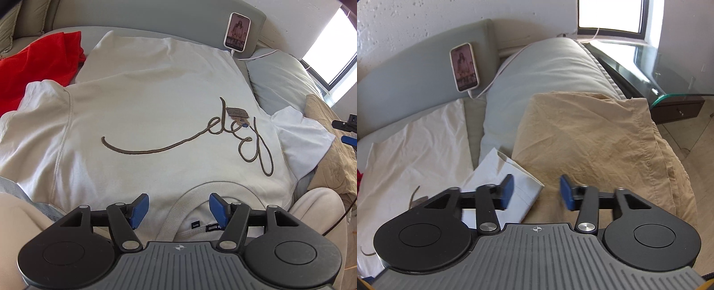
dist the phone near x=237, y=32 to the grey sofa near x=156, y=20: 12 inches.
pixel x=233, y=142/the phone near x=237, y=32 farther from lens: The phone near x=237, y=32.
the cream T-shirt near x=145, y=107 depth estimate: 9 inches.
the grey sofa near x=156, y=20 range from camera: 17 inches.
